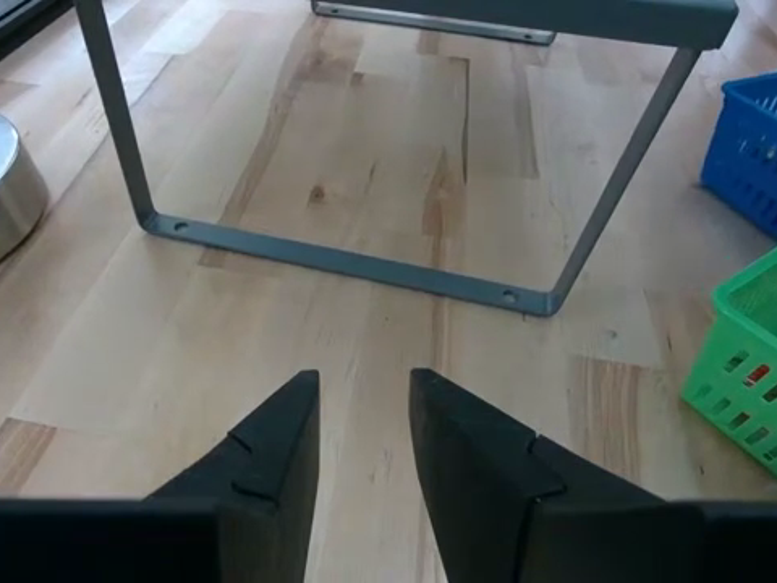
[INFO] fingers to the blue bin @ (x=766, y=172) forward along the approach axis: 18 centimetres
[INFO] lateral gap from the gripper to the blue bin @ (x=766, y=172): right: 22 centimetres
